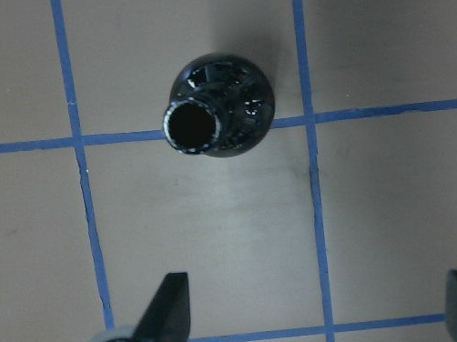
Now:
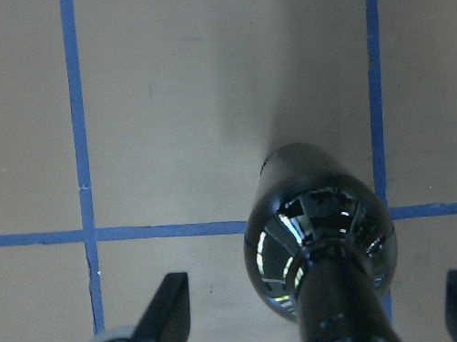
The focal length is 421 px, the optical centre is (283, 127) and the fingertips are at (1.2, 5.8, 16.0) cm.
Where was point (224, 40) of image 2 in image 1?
out of view
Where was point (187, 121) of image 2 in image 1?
[150, 46]
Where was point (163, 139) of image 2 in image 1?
[131, 62]
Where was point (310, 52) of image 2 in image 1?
out of view
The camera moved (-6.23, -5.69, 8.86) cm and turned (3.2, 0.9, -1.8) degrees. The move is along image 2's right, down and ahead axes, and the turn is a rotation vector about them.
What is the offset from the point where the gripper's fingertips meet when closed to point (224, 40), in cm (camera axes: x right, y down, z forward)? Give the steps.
Match in image 1: out of view, so can't triangulate
Depth ≈ 33.6 cm
Right of the camera = (x - centre x) × depth / focal length = (224 - 283) × 33.6 / 421 = -4.7 cm
Down from the camera = (y - centre y) × depth / focal length = (40 - 127) × 33.6 / 421 = -6.9 cm
Offset = (right, down, depth) - fingertips = (-4.7, -6.9, 33.6) - (1.2, 5.8, 16.0) = (-5.9, -12.7, 17.6) cm
Would closing now pinch that exact spot? no
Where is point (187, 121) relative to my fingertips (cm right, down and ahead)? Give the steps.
Match in image 1: (150, 46)
Lens distortion: small
Corrected for the turn = (150, 46) rotated by (-3.2, -0.9, 1.8) degrees = (146, 66)
Disparity in y = 66 - 121 = -55 px
Pixels from centre = 66 - 127 = -61 px
Depth = (focal length × move down - pixels from centre × move ahead) / disparity = (421 × (-5.69) - (-61) × 8.86) / (-55) = (-2395.49 - (-540.46)) / (-55) = -1855.03 / (-55) = 33.7 cm
Right of the camera = (x - centre x) × depth / focal length = (187 - 283) × 33.7 / 421 = -7.7 cm
Down from the camera = (y - centre y) × depth / focal length = (121 - 127) × 33.7 / 421 = -0.5 cm
Offset = (right, down, depth) - fingertips = (-7.7, -0.5, 33.7) - (1.2, 5.8, 16.0) = (-8.9, -6.3, 17.7) cm
Would closing now pinch that exact spot? no
